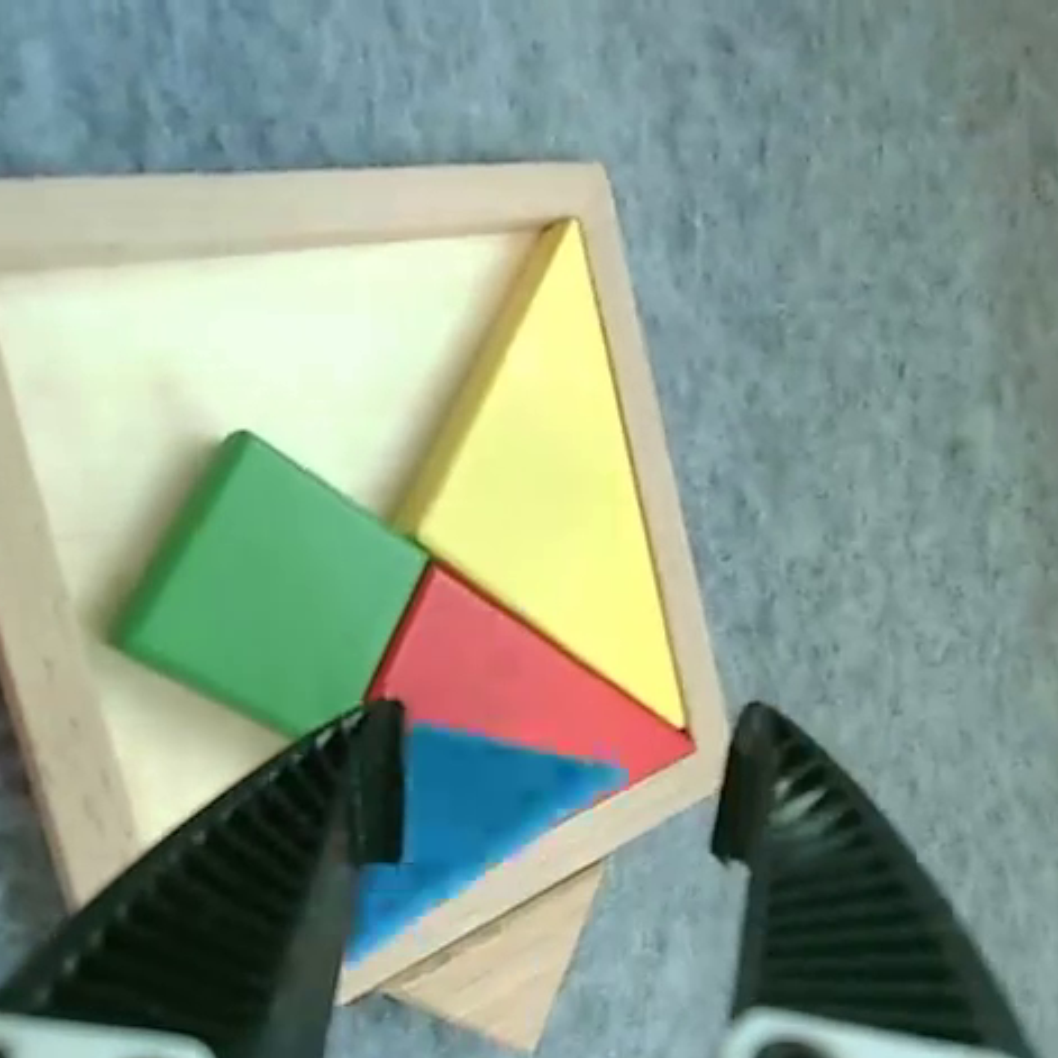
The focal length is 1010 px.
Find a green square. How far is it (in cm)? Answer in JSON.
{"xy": [272, 585], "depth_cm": 14.3}
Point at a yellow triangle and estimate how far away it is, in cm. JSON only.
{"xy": [573, 484], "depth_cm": 17.8}
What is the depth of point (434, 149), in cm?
17.6
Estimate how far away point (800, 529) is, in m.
0.230
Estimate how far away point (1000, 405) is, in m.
0.289
